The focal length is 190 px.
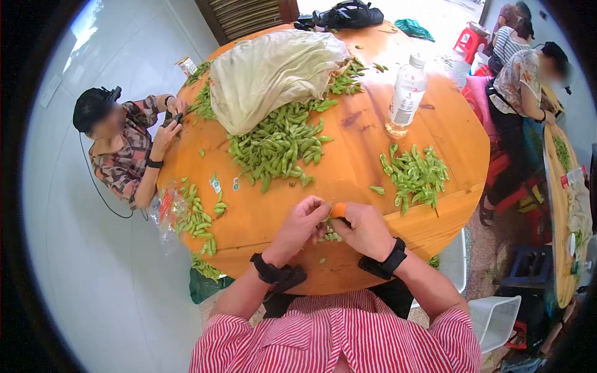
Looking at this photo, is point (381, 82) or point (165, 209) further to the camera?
point (381, 82)

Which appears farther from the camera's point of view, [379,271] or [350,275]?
[350,275]

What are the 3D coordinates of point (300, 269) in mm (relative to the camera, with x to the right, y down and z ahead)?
(-26, 165, 354)

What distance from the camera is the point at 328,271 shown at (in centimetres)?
35.7

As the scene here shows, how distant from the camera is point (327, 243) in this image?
372 mm

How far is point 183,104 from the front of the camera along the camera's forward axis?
50.5cm

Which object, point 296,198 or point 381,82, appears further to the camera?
point 381,82

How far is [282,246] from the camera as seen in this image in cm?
29.8

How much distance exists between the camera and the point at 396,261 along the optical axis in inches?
10.55

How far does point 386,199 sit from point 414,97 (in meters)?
0.218

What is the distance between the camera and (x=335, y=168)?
16.63 inches

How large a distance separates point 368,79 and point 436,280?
548 millimetres

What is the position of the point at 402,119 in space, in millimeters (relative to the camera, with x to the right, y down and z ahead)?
(189, -143, 359)

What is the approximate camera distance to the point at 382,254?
0.283 m

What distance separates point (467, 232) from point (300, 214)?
1.291m

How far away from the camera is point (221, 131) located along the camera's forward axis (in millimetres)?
502

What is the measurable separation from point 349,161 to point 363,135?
3.04 inches

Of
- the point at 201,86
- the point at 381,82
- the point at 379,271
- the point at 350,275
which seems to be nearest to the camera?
the point at 379,271

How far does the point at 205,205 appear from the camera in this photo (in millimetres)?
436

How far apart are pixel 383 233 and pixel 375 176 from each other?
0.151 m

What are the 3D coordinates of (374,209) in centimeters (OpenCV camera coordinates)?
(10.2, 3.8, 30.9)

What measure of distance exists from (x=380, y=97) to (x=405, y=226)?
352mm

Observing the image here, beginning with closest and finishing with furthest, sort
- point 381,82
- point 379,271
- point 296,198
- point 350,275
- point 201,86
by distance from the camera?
point 379,271 < point 350,275 < point 296,198 < point 381,82 < point 201,86
